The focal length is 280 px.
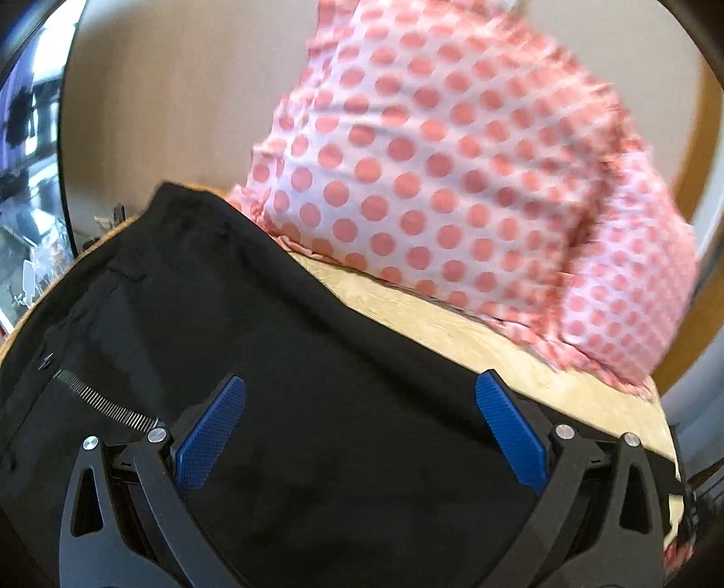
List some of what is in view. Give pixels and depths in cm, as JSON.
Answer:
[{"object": "cream patterned bedspread", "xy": [521, 358], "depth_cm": 31.0}]

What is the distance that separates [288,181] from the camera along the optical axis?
299 millimetres

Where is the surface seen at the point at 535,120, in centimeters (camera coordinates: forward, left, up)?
(24.0, -21.1, 21.1)

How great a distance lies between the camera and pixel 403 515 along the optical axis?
14.1 cm

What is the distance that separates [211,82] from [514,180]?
49.0 centimetres

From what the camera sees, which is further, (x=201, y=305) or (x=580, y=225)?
(x=580, y=225)

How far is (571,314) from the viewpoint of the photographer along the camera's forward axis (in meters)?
0.36

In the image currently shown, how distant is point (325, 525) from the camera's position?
0.12m

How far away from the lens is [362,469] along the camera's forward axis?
150mm

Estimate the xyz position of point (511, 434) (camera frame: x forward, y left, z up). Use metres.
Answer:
(0.076, -0.051, -0.047)

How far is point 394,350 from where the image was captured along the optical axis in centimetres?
22.8

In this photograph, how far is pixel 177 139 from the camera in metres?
0.38

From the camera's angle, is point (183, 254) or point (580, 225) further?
point (580, 225)

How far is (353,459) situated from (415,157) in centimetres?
28.3

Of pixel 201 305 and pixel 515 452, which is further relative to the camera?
pixel 201 305

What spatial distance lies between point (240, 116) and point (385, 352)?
425mm

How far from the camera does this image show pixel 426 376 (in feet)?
0.69

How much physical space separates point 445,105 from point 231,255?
281mm
